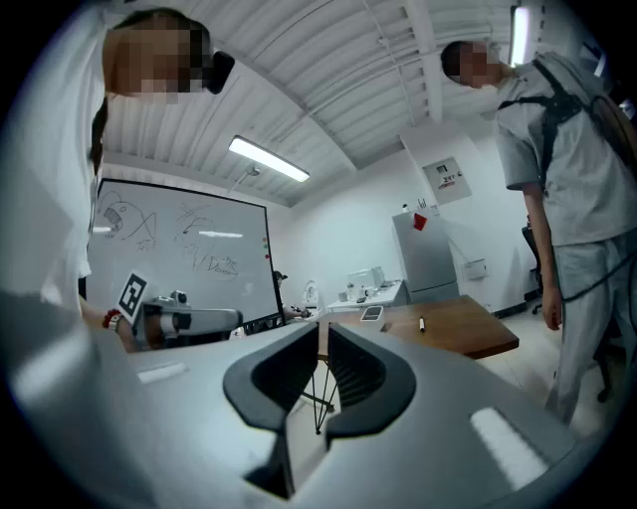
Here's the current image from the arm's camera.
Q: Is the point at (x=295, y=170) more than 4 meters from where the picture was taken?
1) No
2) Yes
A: 1
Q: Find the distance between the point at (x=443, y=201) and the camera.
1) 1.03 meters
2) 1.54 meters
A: 2
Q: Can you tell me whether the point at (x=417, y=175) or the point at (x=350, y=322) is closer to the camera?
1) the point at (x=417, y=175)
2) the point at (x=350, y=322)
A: 2
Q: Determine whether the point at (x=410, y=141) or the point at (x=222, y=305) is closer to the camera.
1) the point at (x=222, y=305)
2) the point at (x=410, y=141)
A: 1
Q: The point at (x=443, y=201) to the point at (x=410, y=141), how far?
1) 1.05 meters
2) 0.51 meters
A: 1
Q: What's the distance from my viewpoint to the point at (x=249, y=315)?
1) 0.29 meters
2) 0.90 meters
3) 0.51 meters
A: 2
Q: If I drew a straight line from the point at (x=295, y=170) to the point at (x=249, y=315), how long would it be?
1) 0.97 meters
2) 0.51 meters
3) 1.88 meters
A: 3
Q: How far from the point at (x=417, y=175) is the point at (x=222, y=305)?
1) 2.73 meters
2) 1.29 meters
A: 1
